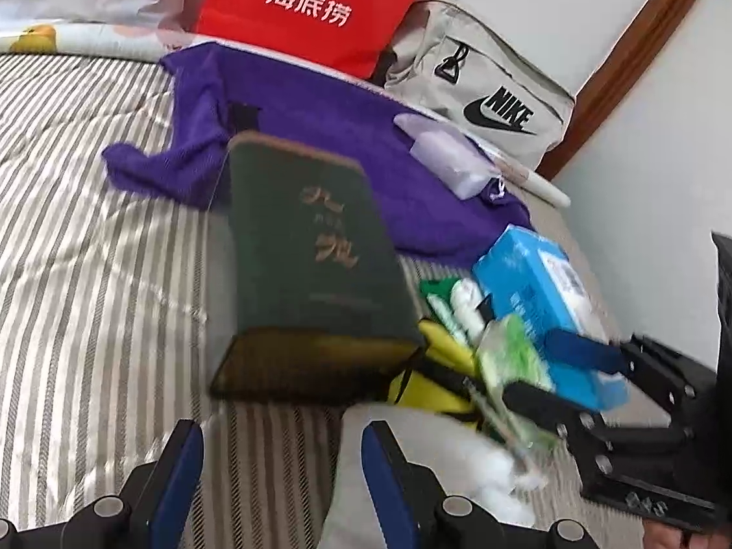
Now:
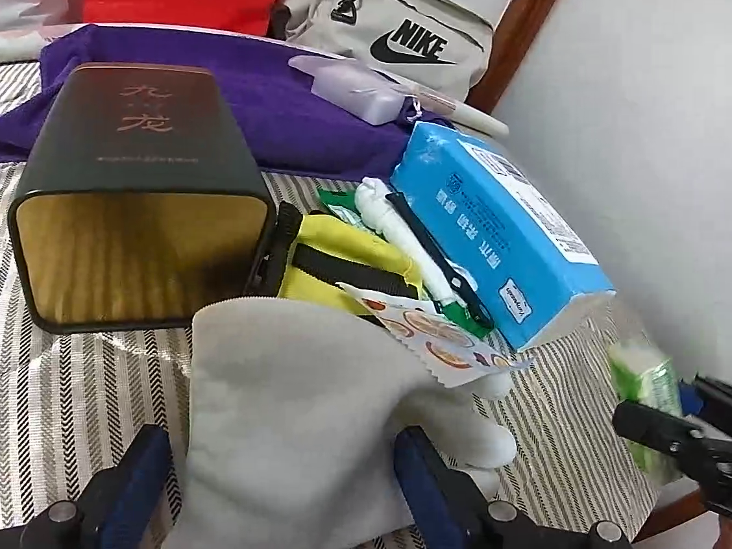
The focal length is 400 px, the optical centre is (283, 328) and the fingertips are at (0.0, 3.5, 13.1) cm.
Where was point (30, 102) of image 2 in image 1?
[183, 148]
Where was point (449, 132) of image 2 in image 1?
[531, 239]
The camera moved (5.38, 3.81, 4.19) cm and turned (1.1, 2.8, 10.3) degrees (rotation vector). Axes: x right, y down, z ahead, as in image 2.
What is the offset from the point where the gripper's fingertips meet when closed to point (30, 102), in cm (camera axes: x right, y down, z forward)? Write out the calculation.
Match in image 1: (183, 148)
Lens distortion: too large to triangulate
Depth by eye ≈ 15.6 cm
Right of the camera ≈ -13.5 cm
Down from the camera ≈ -12.1 cm
From the fingertips = (right, down, depth) - fingertips = (-13.5, -12.1, 15.6) - (0.0, 3.5, 13.1) = (-13.5, -15.6, 2.5) cm
Between the fingers? no
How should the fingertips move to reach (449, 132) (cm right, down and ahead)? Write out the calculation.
Match in image 1: (531, 239)
Lens distortion: too large to triangulate
Depth by eye ≈ 23.4 cm
Right of the camera ≈ 11.4 cm
Down from the camera ≈ -13.5 cm
From the fingertips = (right, down, depth) - fingertips = (11.4, -13.5, 23.4) - (0.0, 3.5, 13.1) = (11.4, -17.0, 10.3) cm
Between the fingers? no
